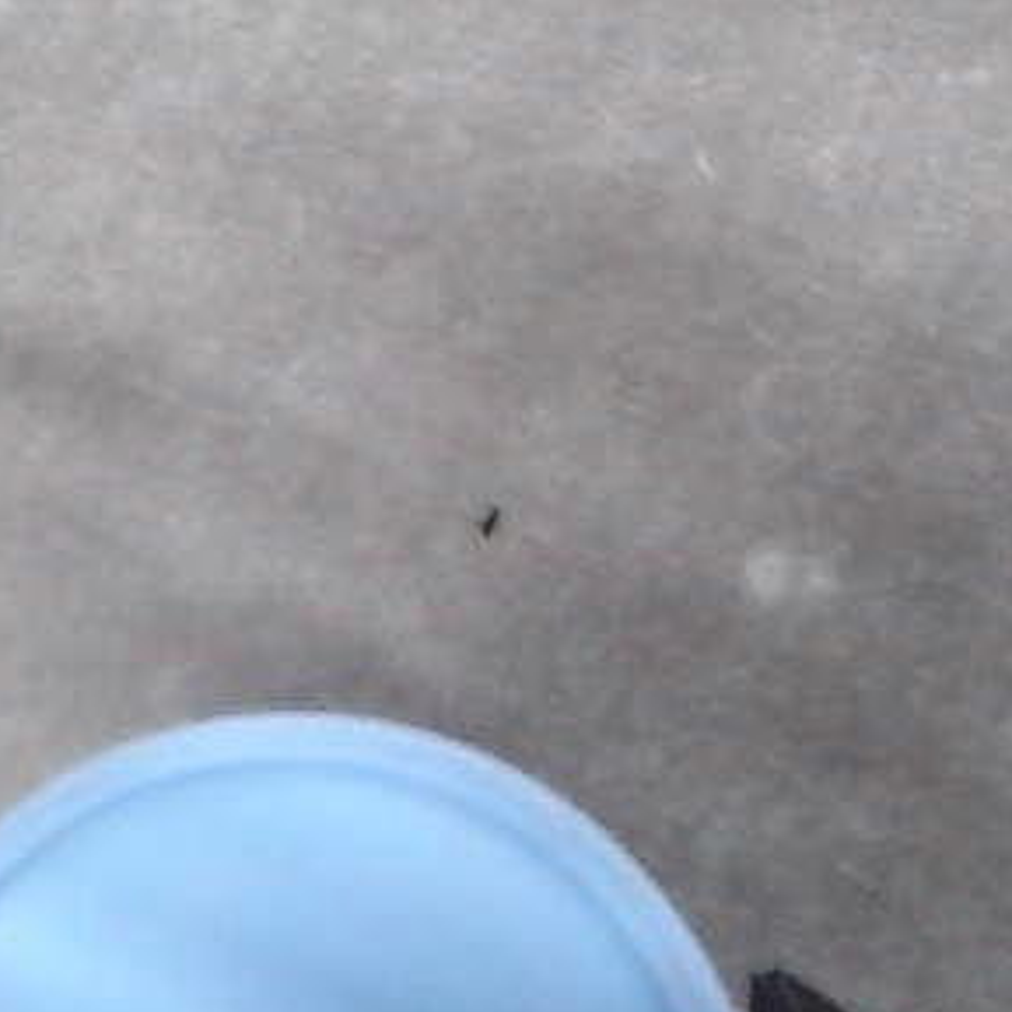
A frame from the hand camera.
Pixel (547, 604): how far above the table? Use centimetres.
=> 0.0
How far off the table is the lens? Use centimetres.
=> 20.1
